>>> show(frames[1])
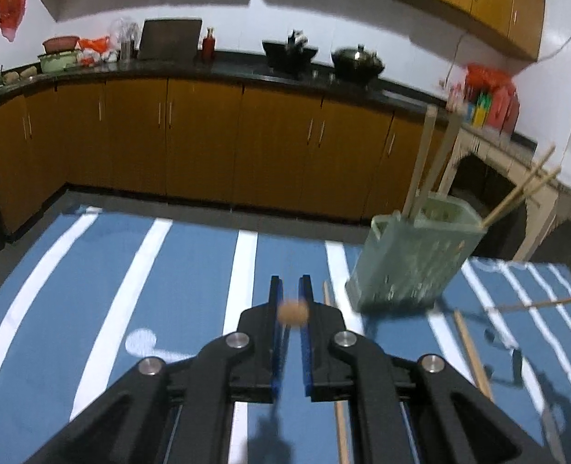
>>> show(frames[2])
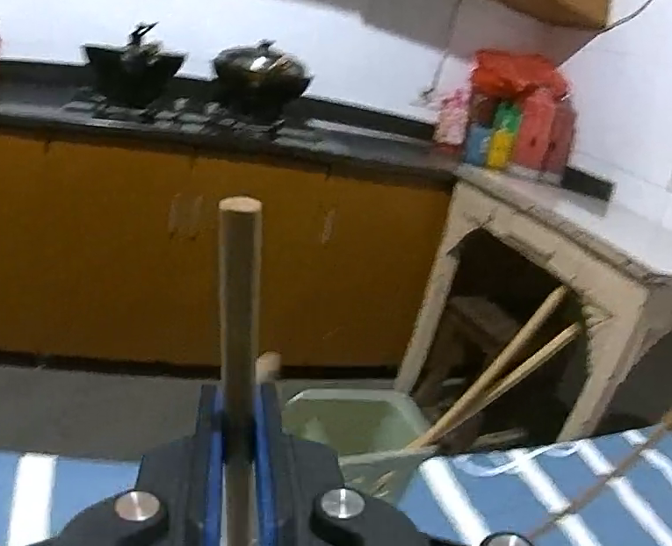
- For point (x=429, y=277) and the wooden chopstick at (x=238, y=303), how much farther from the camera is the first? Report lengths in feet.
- ~5 ft.
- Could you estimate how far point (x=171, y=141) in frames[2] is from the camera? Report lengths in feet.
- ~4 ft.
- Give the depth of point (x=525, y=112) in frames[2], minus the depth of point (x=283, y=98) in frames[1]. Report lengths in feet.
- 2 ft.
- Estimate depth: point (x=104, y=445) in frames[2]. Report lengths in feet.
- ~4 ft.
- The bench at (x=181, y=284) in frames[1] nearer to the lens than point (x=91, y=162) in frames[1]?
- Yes.
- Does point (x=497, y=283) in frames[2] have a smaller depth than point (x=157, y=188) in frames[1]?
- No.
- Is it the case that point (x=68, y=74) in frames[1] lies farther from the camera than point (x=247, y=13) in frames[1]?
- No.
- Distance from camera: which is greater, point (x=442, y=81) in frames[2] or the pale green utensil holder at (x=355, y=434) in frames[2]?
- Point (x=442, y=81) in frames[2].
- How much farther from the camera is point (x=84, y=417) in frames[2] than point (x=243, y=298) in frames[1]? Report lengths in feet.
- 3 ft.
